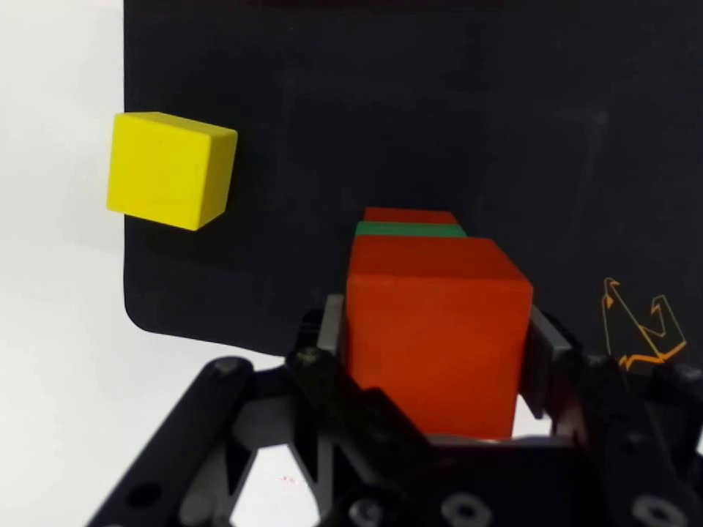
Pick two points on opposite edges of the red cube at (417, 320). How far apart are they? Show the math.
True span ≈ 5.2 cm
Edges: (345, 309), (527, 337)
Span in pixels = √((527 − 345)² + (337 − 309)²) = 184 px
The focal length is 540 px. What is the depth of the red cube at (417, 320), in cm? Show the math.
Distance from the camera = focal length × true span / span in pixels = 540 × 5.2 / 184 = 15.3 cm
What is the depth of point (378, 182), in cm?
30.6
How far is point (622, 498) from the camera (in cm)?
7.7
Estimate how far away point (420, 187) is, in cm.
30.4
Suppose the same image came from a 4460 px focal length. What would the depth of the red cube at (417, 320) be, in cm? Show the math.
Distance from the camera = focal length × true span / span in pixels = 4460 × 5.2 / 184 = 126.0 cm
